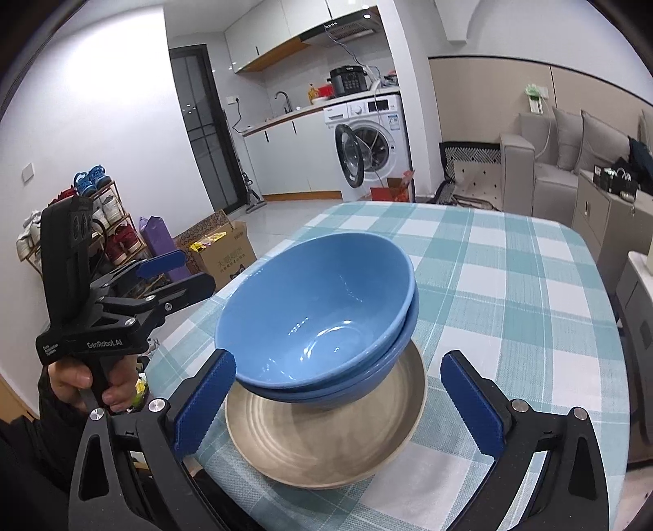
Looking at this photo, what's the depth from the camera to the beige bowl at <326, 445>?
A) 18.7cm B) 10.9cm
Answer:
A)
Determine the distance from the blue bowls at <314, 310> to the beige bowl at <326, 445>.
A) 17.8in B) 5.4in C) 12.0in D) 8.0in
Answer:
B)
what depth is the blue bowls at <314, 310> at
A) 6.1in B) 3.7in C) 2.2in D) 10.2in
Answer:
D)
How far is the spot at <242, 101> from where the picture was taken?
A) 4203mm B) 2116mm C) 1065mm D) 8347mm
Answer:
B)
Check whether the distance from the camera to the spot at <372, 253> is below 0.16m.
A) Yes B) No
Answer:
B)
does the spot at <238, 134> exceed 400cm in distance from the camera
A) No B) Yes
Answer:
A)
